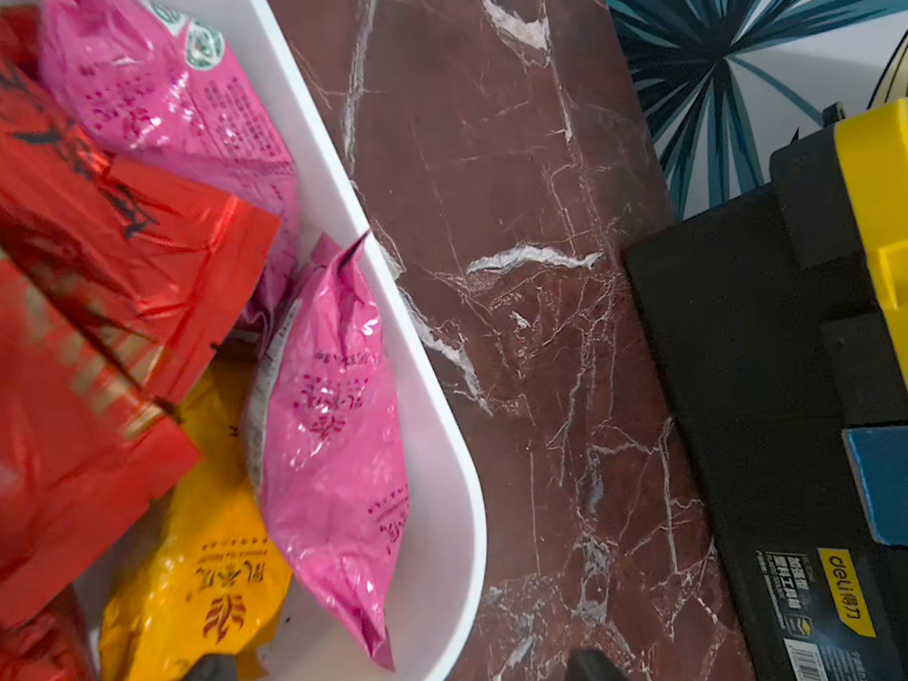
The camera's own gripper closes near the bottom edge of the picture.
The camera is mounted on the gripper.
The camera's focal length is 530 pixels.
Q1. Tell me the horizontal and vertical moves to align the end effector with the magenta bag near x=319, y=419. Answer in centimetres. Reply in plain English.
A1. 2.1 cm to the left and 1.4 cm up, then it's aligned.

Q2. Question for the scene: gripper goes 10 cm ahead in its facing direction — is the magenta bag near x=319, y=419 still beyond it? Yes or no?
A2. No.

